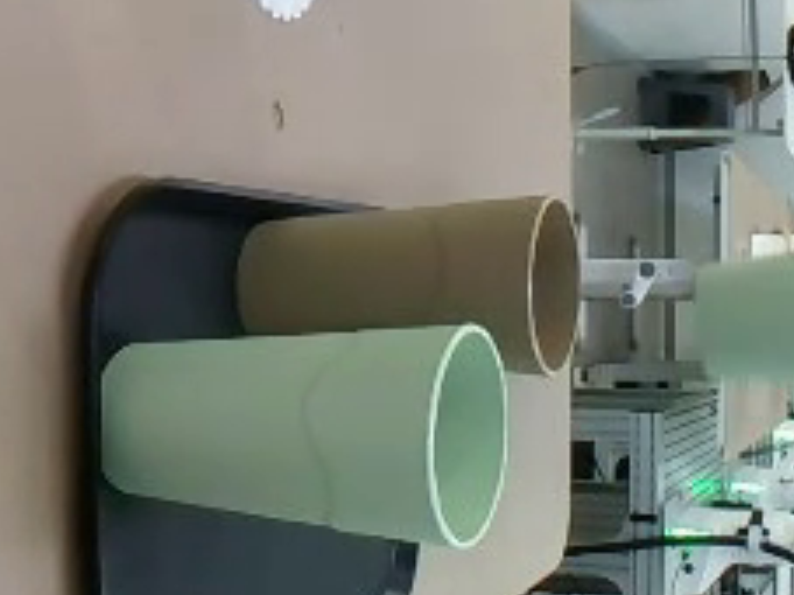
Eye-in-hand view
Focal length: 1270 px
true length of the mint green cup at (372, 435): 16.2 centimetres
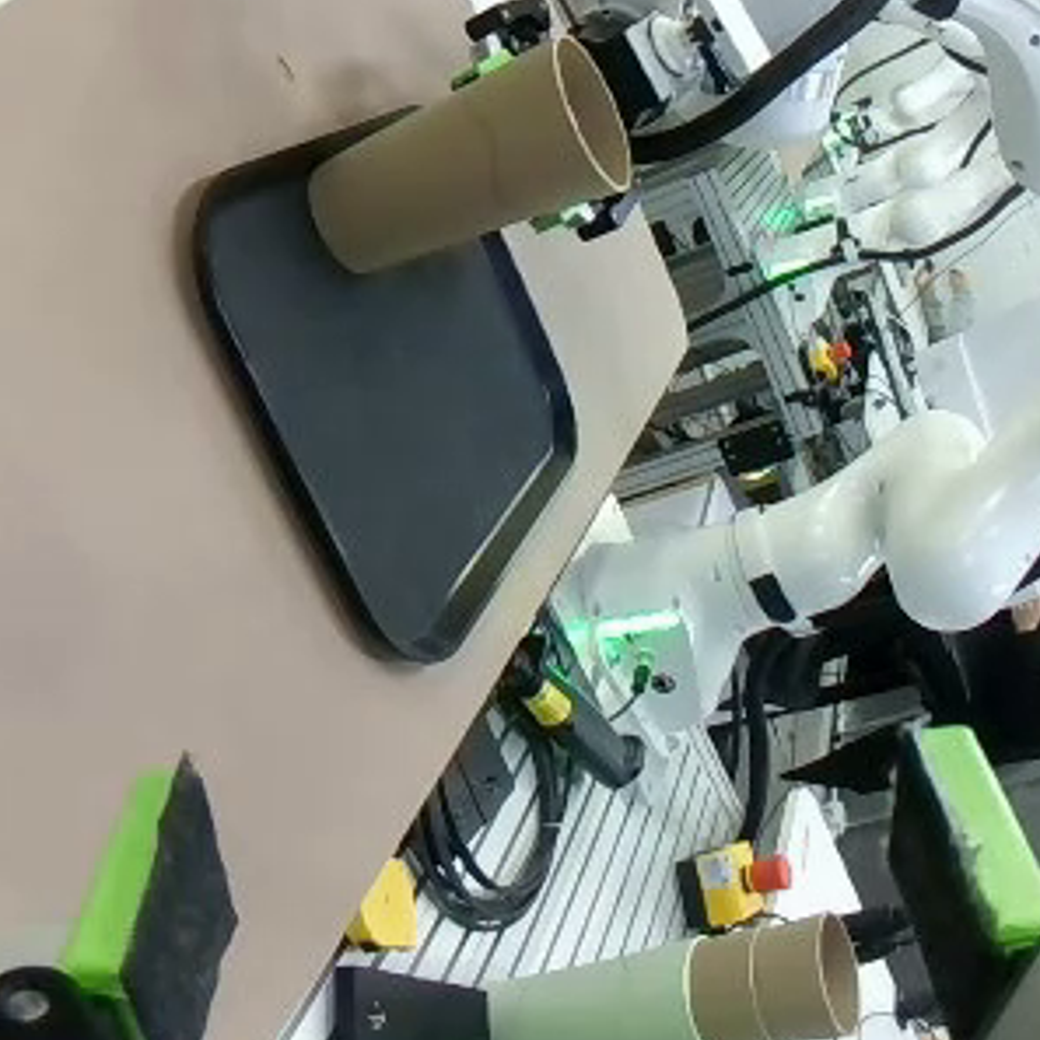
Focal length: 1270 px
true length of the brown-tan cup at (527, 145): 16.4 centimetres
